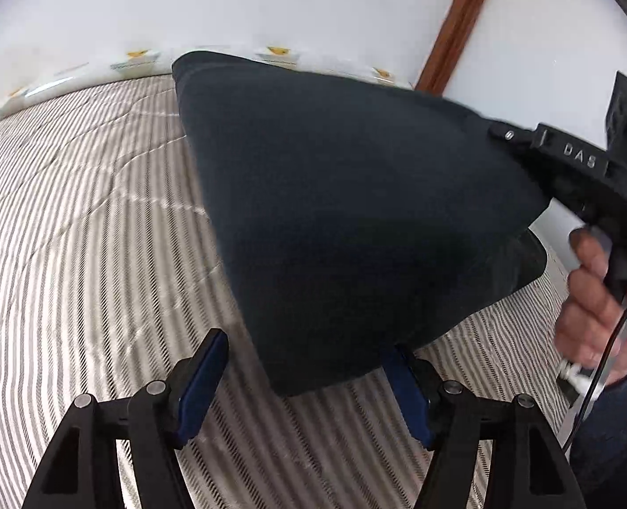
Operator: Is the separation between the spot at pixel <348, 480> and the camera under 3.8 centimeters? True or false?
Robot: false
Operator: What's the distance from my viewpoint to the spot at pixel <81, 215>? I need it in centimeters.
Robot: It's roughly 13.5 centimeters from the lens.
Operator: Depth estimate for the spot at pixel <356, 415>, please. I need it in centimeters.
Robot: Its depth is about 11.5 centimeters.
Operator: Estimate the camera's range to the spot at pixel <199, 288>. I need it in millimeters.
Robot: 134 millimeters, roughly.
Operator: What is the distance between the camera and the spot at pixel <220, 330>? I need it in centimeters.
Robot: Maybe 10.5 centimeters.
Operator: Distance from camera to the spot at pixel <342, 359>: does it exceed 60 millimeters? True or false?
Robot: true
